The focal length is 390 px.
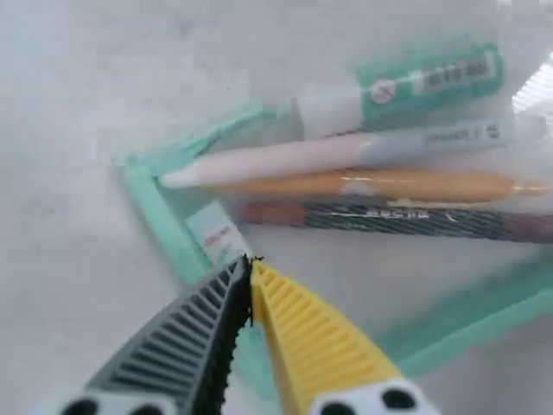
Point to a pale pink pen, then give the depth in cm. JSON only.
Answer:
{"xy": [285, 159], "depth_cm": 16.0}

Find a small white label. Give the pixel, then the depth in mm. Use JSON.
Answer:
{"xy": [217, 238], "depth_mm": 162}

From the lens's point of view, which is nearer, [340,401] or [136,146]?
[340,401]

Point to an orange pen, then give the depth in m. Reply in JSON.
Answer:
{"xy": [381, 185], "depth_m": 0.163}

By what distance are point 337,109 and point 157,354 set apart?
0.115 meters

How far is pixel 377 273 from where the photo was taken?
0.176 metres

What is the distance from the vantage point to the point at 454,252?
0.570 feet

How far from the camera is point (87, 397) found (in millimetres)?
74

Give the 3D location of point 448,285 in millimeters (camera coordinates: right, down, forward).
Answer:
(76, 35, 176)

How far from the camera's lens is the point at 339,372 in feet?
0.283

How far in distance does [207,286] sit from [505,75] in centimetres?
14.9

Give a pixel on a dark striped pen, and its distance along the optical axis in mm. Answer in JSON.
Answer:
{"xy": [390, 220], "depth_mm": 167}

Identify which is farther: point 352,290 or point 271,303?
point 352,290

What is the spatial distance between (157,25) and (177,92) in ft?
0.092

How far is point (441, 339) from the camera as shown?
0.166 metres

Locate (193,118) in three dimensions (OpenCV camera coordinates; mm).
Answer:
(-36, -39, 168)

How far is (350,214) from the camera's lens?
6.58 inches

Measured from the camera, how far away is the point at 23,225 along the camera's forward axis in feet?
0.582

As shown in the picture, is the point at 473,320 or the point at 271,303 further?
the point at 473,320

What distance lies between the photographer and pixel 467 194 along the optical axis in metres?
0.162
